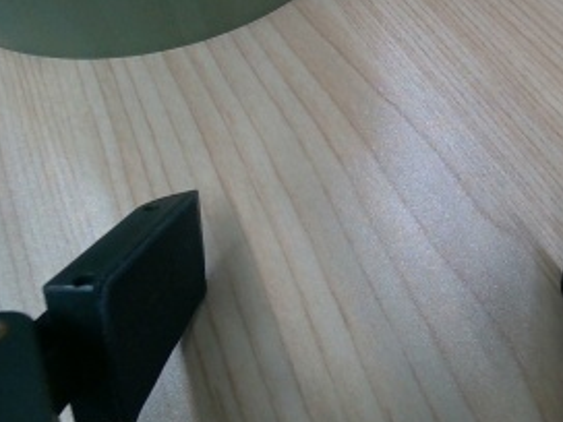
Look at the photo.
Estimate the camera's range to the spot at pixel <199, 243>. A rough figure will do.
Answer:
Measured from the camera, the spot at pixel <199, 243> is 9cm away.
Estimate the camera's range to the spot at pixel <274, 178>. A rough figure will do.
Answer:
Measured from the camera, the spot at pixel <274, 178> is 11cm away.
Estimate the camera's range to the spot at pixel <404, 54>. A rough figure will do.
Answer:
Measured from the camera, the spot at pixel <404, 54> is 13cm away.
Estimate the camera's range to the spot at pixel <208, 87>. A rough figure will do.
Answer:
Measured from the camera, the spot at pixel <208, 87> is 13cm away.
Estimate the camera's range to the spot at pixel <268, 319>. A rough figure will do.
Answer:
Measured from the camera, the spot at pixel <268, 319> is 10cm away.
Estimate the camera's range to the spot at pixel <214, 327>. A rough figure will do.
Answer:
Measured from the camera, the spot at pixel <214, 327> is 10cm away.
